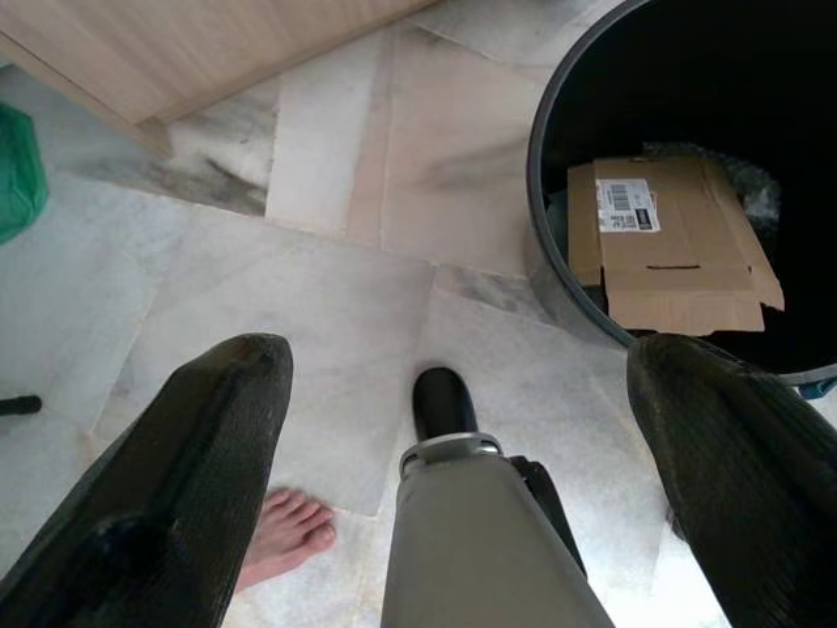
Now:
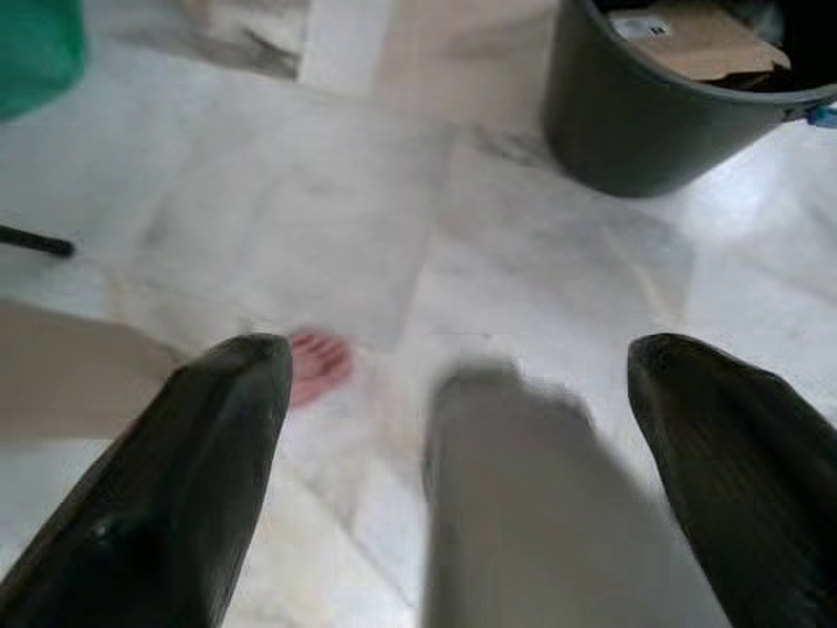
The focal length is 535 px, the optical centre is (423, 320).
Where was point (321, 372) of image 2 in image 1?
[301, 541]
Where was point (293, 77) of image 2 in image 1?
[261, 212]
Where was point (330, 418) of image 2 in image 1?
[312, 586]
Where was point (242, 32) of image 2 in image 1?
[205, 162]
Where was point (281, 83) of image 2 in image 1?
[249, 218]
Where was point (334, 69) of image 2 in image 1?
[303, 205]
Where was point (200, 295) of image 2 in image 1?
hidden
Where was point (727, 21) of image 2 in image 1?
[715, 203]
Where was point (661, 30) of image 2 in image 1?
[646, 216]
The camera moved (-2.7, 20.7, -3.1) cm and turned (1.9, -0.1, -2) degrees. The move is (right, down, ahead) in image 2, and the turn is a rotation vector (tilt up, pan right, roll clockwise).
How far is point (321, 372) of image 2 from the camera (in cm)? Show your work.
In image 1: (301, 541)
Lens distortion: small
Corrected for the turn = (301, 541) rotated by (-1.9, 0.1, 2) degrees = (292, 557)
Shift in y = 557 - 372 = 185 px
Pixels from centre = 557 - 320 = 237 px
Depth = (focal length · move down - pixels from centre · move ahead) / shift = (535 · 20.7 - 237 · (-3.1)) / 185 = (11074.5 - (-734.7)) / 185 = 11809.2 / 185 = 63.8 cm
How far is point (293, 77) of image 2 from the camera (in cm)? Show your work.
In image 1: (261, 212)
Lens distortion: small
Corrected for the turn = (261, 212) rotated by (-1.9, 0.1, 2) degrees = (267, 225)
Shift in y = 225 - 77 = 148 px
Pixels from centre = 225 - 320 = -95 px
Depth = (focal length · move down - pixels from centre · move ahead) / shift = (535 · 20.7 - (-95) · (-3.1)) / 148 = (11074.5 - 294.5) / 148 = 10780 / 148 = 72.8 cm
